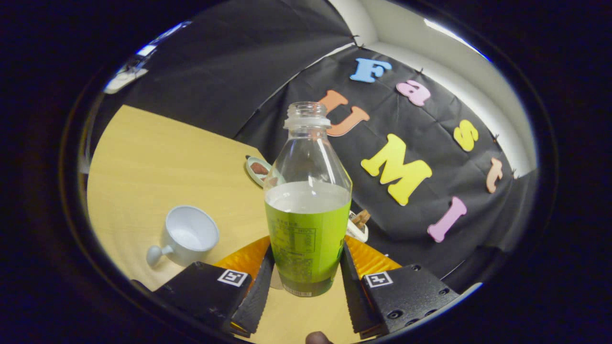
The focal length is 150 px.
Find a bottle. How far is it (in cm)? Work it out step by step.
Position in the image: (307, 183)
Opposite edges: (265, 199), (351, 199)
Span in the image = 351 - 265 = 86 px
True span: about 5.8 cm
Depth = focal length * true span / span in the image = 150 * 5.8 / 86 = 10.1 cm
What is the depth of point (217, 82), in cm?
58.7
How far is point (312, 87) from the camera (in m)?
0.863
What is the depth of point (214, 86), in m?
0.599
